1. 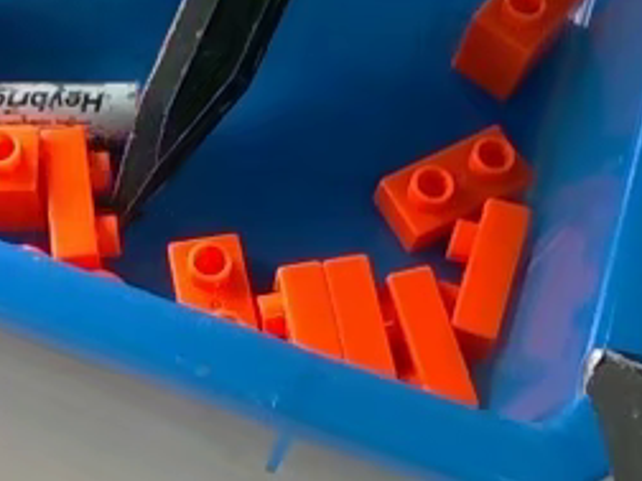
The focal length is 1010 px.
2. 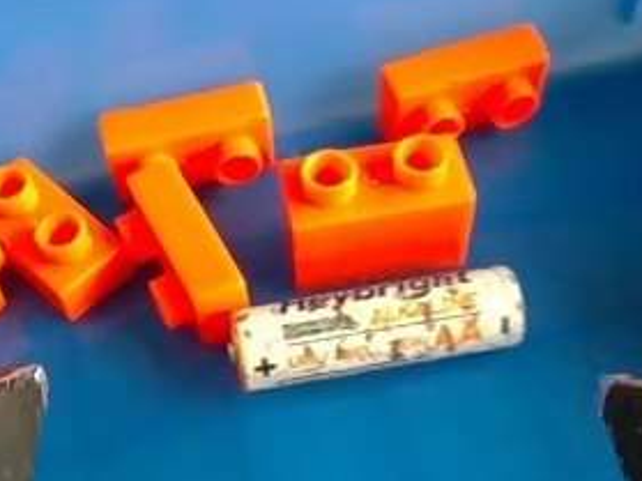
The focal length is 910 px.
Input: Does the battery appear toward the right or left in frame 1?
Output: Left
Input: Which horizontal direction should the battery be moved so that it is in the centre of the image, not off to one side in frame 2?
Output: Left
